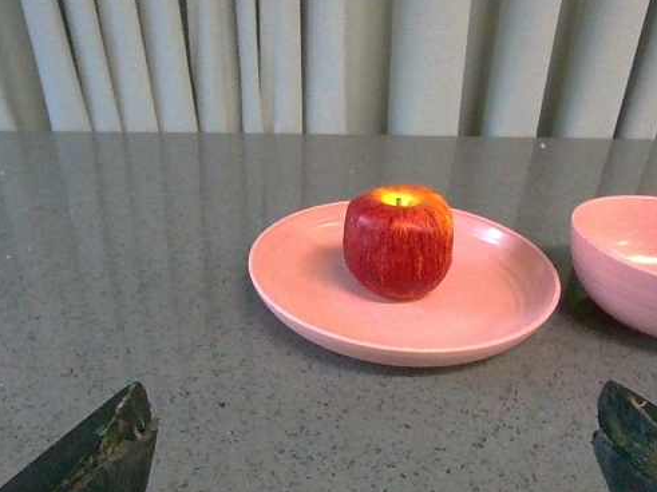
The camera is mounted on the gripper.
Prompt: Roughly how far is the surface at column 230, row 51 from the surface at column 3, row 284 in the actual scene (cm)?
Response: 43.1 cm.

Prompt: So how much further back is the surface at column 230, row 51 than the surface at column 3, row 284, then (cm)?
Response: 32.1 cm.

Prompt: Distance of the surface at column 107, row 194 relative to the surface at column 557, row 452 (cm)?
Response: 44.9 cm.

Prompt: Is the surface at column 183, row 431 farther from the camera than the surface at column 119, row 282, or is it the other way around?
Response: The surface at column 119, row 282.

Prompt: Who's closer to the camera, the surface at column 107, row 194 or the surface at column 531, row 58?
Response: The surface at column 107, row 194.

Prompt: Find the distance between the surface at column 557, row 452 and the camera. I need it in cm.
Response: 23.8 cm.

